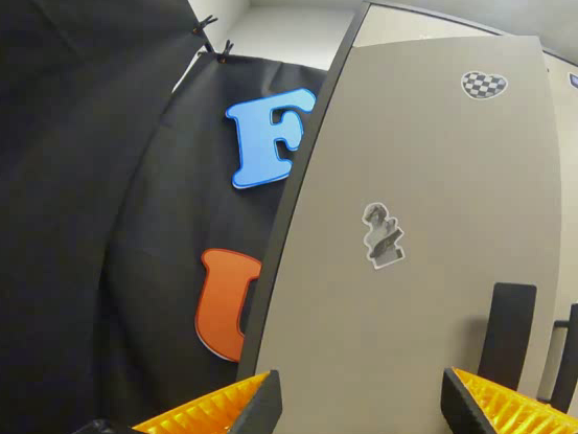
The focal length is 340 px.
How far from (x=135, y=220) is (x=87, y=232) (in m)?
0.149

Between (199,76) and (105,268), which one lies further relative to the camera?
(199,76)

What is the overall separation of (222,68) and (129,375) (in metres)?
1.141

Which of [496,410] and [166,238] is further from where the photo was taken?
[166,238]

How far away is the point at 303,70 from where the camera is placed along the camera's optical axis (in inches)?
45.20

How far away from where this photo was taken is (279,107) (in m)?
1.043

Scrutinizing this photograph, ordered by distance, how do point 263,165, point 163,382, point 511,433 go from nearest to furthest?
point 511,433 < point 163,382 < point 263,165

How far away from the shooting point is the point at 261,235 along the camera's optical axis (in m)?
0.888

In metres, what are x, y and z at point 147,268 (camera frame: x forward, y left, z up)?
(0.792, 0.366, -0.140)

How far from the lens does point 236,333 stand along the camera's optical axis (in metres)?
0.778

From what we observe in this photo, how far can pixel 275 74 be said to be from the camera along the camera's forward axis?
1.124 meters

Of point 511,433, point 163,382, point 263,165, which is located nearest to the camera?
point 511,433

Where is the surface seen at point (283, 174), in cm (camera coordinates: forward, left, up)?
(95.8, 1.8, 13.9)

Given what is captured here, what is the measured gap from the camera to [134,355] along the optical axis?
0.712m

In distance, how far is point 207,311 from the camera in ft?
2.582

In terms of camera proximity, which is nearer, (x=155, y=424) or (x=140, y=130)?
(x=155, y=424)

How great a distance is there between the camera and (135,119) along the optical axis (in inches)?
33.37

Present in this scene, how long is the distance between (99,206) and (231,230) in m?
0.362

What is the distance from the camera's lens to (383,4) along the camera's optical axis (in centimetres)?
48.4

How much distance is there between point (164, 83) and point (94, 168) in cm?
42.0

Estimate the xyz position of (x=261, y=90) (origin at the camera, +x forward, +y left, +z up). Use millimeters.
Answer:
(1086, 115, 491)

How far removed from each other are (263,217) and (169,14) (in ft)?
2.700

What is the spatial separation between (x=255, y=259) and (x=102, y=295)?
429 mm
